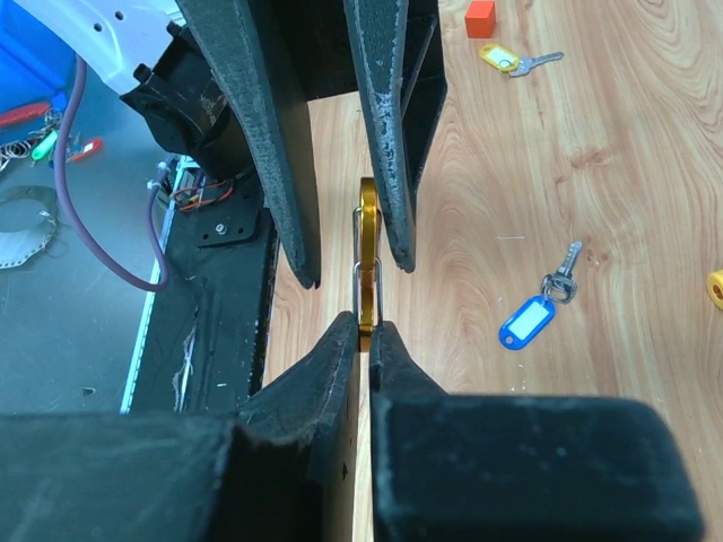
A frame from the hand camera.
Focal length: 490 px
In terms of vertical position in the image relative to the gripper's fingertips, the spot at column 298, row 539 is further down.
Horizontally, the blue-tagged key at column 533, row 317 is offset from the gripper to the right.
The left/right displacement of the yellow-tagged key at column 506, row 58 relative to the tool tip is 12.2 cm to the right.
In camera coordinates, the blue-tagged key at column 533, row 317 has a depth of 35.9 cm.
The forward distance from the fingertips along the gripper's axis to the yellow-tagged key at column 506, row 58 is 38.4 cm.
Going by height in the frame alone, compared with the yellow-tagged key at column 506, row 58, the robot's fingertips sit lower.
